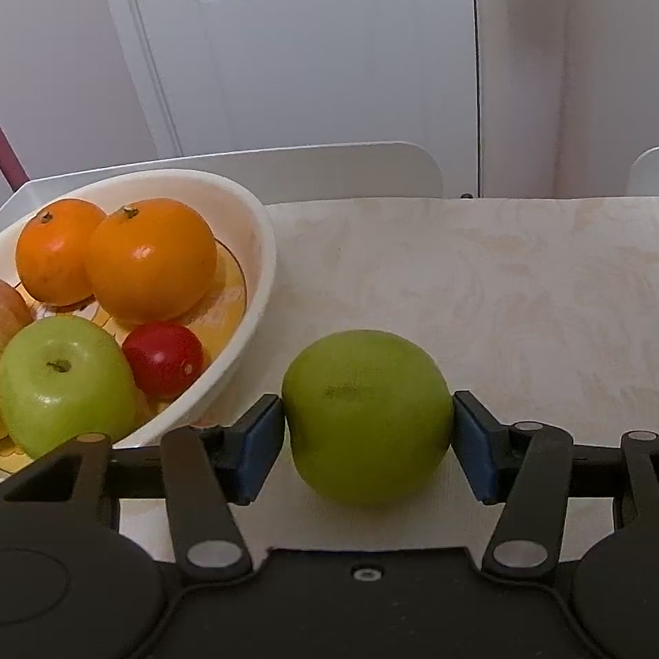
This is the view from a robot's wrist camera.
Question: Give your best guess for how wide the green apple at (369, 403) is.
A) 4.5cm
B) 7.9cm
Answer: A

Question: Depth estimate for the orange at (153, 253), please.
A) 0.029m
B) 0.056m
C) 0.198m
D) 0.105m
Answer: C

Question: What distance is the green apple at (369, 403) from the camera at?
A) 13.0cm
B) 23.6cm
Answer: A

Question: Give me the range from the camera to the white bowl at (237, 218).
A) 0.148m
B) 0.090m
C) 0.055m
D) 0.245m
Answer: D

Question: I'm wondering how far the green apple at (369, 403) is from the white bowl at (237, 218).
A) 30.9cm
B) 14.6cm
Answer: B

